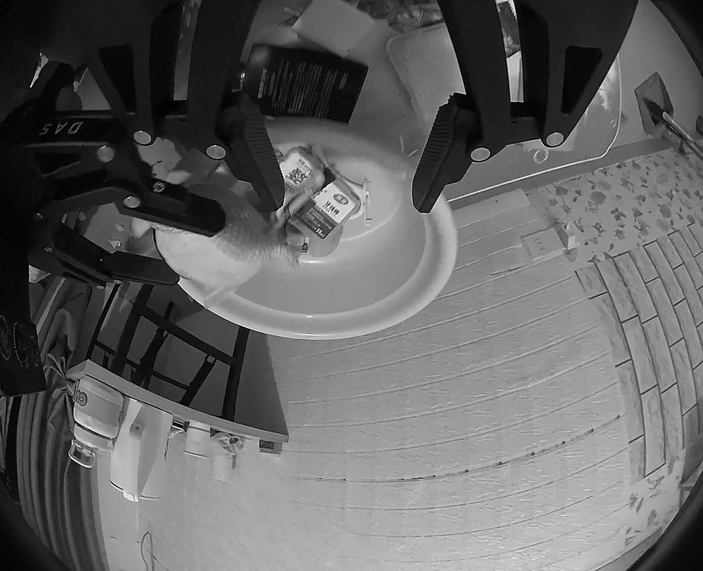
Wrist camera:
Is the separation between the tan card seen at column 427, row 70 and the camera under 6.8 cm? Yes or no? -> No.
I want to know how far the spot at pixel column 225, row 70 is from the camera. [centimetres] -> 4.3 cm.
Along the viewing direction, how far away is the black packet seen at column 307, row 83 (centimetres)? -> 15.6 cm.
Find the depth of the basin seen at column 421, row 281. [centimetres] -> 24.9 cm.
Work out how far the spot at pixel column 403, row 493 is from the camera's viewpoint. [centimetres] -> 45.6 cm.
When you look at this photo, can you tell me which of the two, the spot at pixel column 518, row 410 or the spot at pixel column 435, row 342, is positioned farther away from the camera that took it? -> The spot at pixel column 435, row 342.
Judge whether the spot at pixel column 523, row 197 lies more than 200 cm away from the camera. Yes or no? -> No.
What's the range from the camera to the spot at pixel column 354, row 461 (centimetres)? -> 55.7 cm.
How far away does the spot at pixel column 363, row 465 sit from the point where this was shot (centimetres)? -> 54.2 cm.
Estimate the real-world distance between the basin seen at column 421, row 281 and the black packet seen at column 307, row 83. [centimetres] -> 19.7 cm.
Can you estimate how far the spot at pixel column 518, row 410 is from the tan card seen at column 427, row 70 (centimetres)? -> 61.6 cm.
